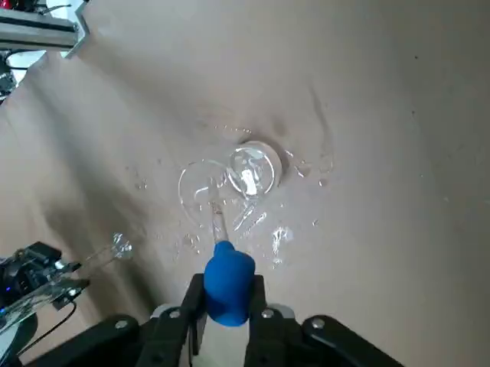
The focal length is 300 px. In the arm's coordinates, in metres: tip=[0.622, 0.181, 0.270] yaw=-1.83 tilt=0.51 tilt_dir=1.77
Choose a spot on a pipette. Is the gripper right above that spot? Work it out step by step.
Pipette: at (230, 284)
Going straight down, the gripper lands at: (333, 165)
Error right in the image ≈ 0.009 m, ignoring height (the point only appears left of the landing spot because of the viewpoint)
Error up in the image ≈ 0.016 m, ignoring height (the point only appears below the landing spot because of the viewpoint)
Image right, in the arm's axes = (cos(yaw), sin(yaw)) = (cos(-1.83), sin(-1.83)) = (-0.256, -0.967)
Image up, in the arm's axes = (-sin(yaw), cos(yaw)) = (0.967, -0.256)
Move = error right · image right + error up · image up = 0.009 · (-0.256, -0.967) + 0.016 · (0.967, -0.256) = (0.013, -0.013) m
Target = tip + move = (0.622, 0.181) + (0.013, -0.013) = (0.635, 0.168) m
Distance to move = √(0.013² + (-0.013)²) = 0.018 m
Lined up (within 0.02 m)? 0.018 < 0.02, so yes
